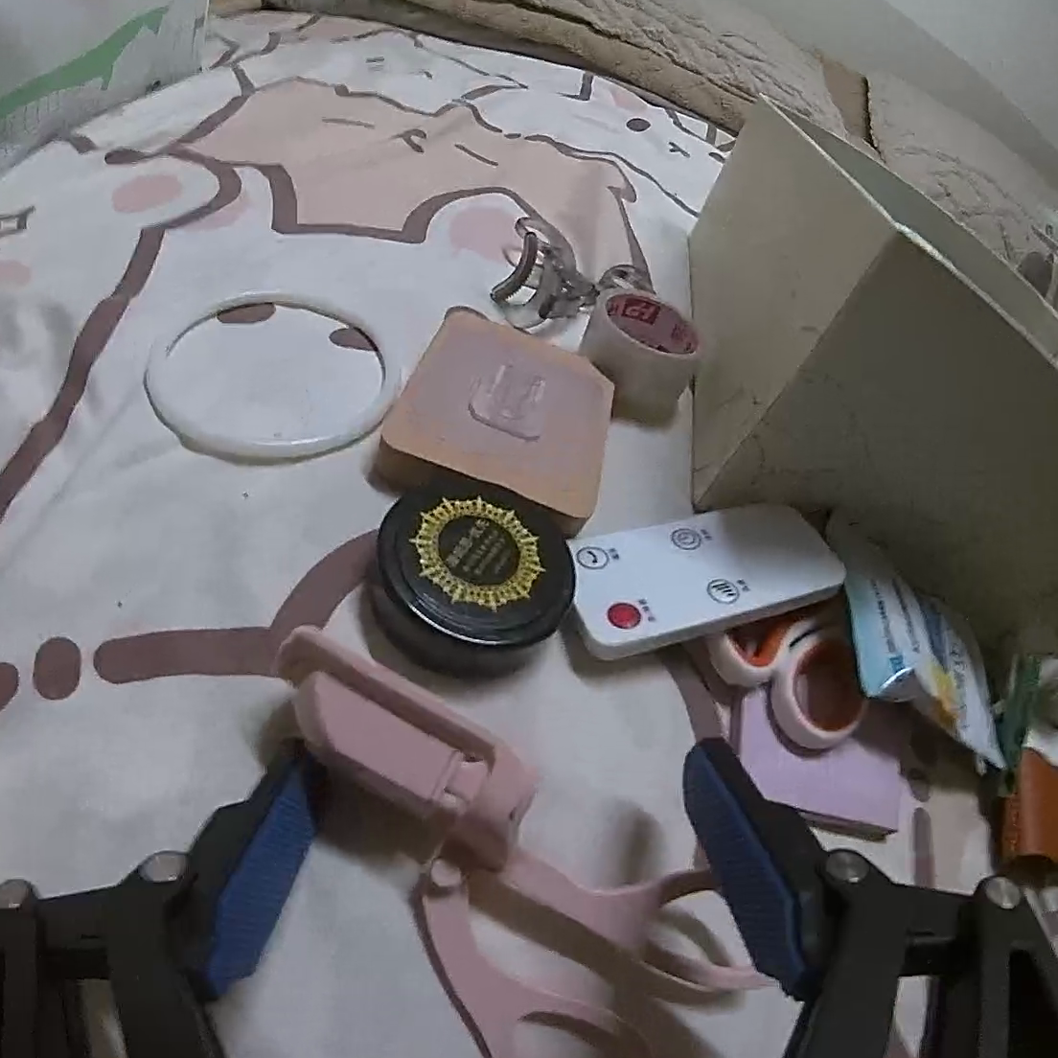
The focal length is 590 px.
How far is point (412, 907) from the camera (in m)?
0.106
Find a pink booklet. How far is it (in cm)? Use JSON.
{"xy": [849, 787], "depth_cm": 14.3}
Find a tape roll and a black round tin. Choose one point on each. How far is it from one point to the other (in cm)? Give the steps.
Tape roll: at (626, 351), depth ≈ 18.9 cm
Black round tin: at (471, 571), depth ≈ 13.3 cm
Difference across the image ≈ 9.4 cm
Depth difference = 18.9 − 13.3 = 5.6 cm
Total distance = √(difference across the image² + depth difference²) = √(9.4² + 5.6²) = 10.9 cm
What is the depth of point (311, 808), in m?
0.105
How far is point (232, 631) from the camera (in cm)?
12.4
